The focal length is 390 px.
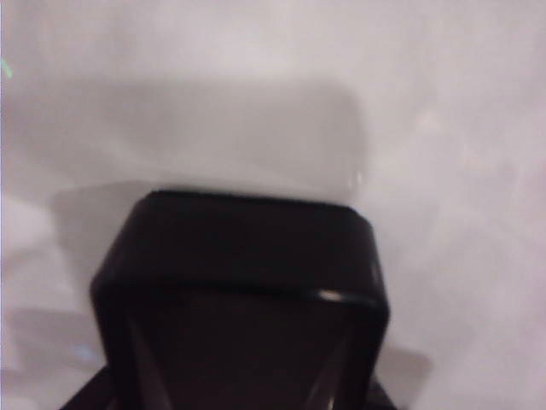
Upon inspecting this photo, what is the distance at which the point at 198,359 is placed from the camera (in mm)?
86

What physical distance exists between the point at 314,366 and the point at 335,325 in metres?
0.013

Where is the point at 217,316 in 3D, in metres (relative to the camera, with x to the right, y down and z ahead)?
(-0.012, 0.023, 0.080)

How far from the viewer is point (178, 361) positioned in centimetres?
8.6

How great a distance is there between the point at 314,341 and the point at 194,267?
3.0cm

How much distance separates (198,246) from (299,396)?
0.139 feet

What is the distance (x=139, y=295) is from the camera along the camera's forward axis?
7.8 centimetres

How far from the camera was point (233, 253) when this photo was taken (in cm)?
8.4

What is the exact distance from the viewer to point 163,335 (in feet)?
0.271

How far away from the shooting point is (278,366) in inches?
3.40

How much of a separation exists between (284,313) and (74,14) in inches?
2.67

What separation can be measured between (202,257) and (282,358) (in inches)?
1.11

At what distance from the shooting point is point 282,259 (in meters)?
0.084

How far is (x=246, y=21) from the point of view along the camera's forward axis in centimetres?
6.9

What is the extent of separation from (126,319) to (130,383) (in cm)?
1.8

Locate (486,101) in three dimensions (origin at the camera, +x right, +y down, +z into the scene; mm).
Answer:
(40, -20, 75)

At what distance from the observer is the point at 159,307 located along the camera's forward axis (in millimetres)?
79

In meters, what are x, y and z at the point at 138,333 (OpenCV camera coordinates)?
(-0.029, 0.027, 0.082)
